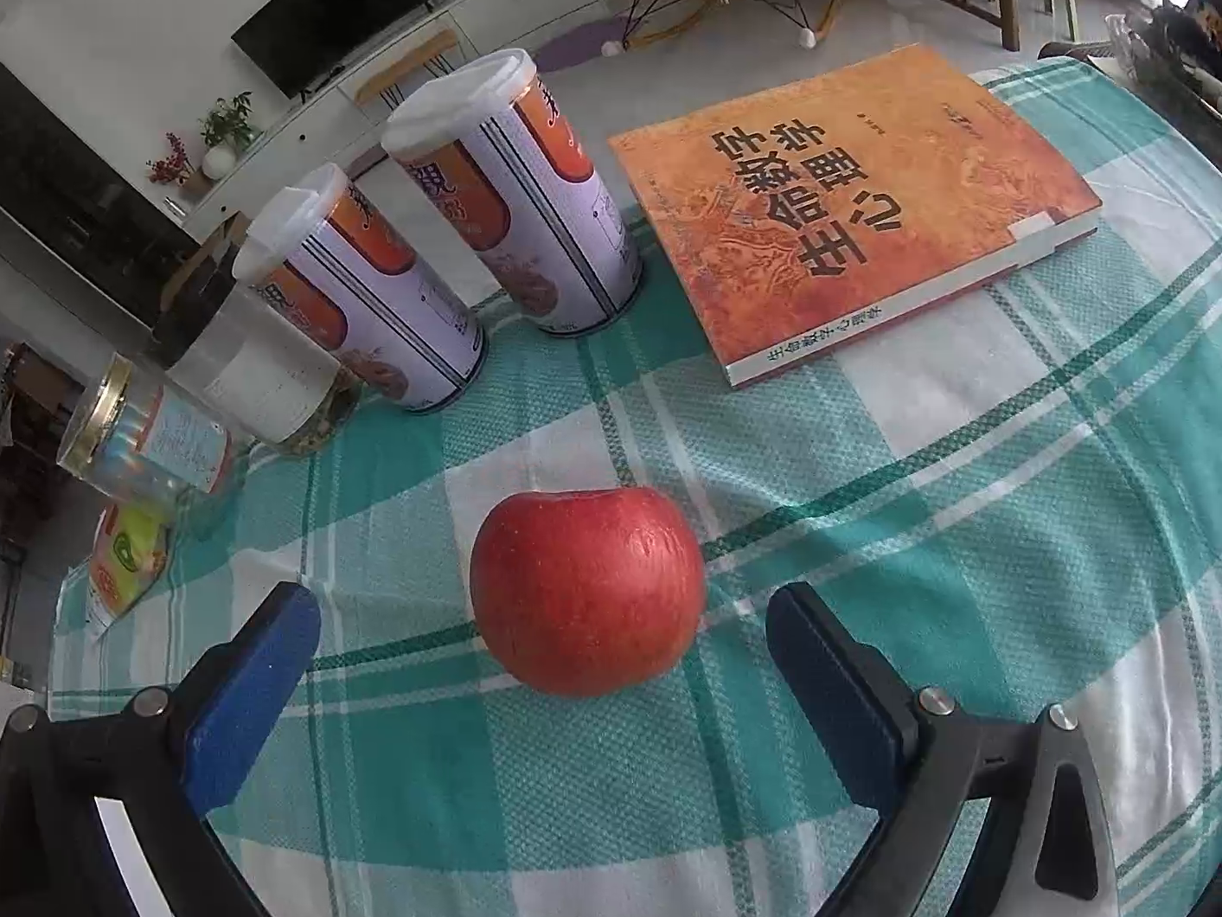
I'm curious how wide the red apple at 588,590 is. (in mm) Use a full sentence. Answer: Width-wise, the red apple at 588,590 comes in at 62 millimeters.
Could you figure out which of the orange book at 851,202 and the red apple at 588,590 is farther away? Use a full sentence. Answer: In terms of distance to the camera, between the orange book at 851,202 and the red apple at 588,590 the larger belongs to the orange book.
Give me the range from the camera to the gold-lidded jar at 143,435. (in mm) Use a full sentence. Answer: The estimated depth of the gold-lidded jar at 143,435 from the camera is 268 millimeters.
